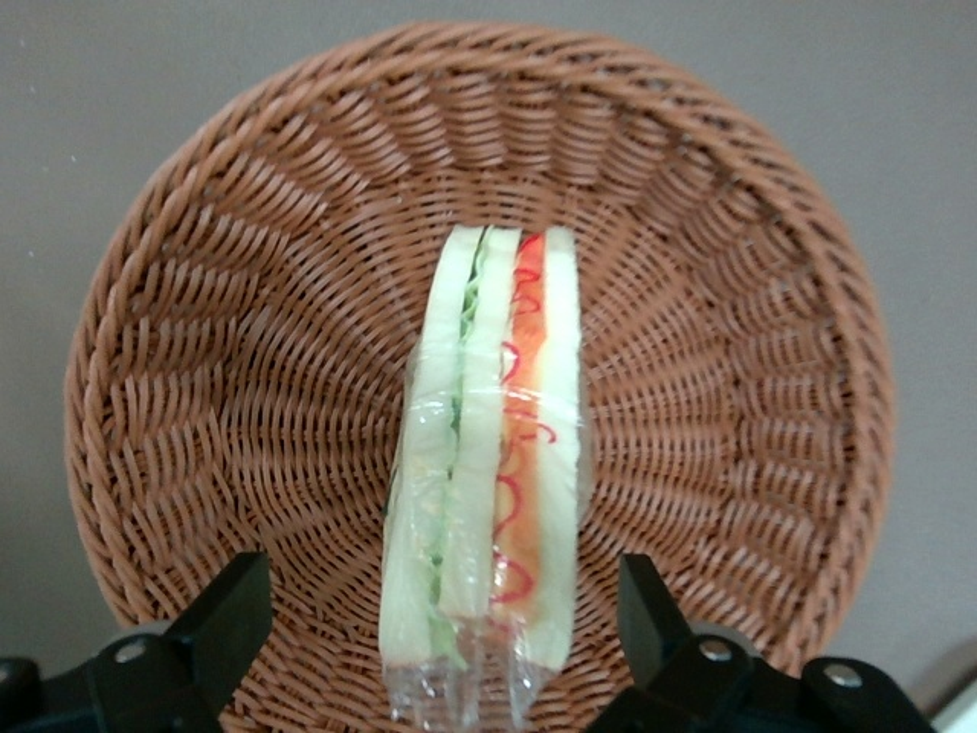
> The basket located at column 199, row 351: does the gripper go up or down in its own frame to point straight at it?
It's up in the gripper's frame.
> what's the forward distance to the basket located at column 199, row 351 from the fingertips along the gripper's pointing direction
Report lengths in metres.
0.078 metres from the fingertips.
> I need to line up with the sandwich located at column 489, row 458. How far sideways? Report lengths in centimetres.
Close to 1.1 centimetres to the right.
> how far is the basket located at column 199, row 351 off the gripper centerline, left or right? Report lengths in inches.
4.1 inches to the left, roughly.
